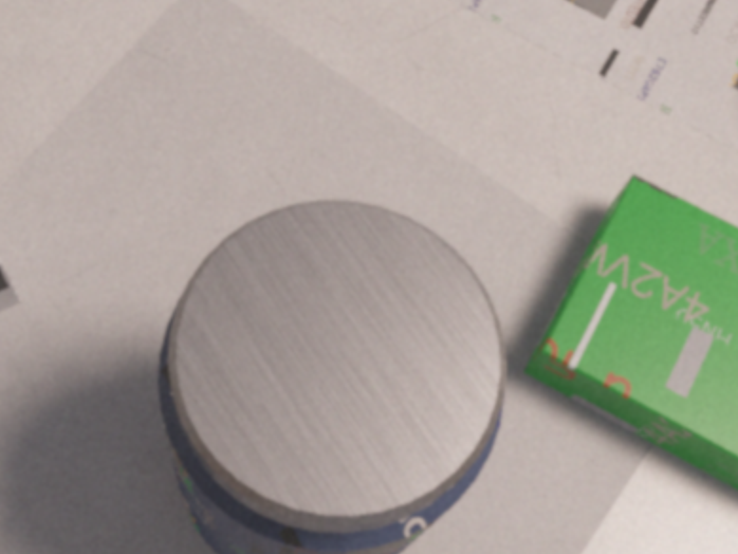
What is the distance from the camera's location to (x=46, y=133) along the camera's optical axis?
42.5cm

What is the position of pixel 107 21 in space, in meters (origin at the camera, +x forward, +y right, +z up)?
(0.444, -0.102, 0.099)

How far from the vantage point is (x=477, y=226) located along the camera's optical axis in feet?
1.41

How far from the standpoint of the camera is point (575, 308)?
39.4 centimetres

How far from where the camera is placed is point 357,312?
0.28 metres

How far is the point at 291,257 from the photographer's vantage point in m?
0.28

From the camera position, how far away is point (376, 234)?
0.28 metres

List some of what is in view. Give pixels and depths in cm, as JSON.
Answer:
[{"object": "box", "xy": [706, 342], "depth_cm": 39.5}, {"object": "jar", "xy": [329, 391], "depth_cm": 27.0}]

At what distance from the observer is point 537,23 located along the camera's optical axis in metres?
0.46

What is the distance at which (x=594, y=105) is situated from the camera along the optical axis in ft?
1.49

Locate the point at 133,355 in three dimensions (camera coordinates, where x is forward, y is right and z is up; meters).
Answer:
(0.398, -0.082, -0.027)
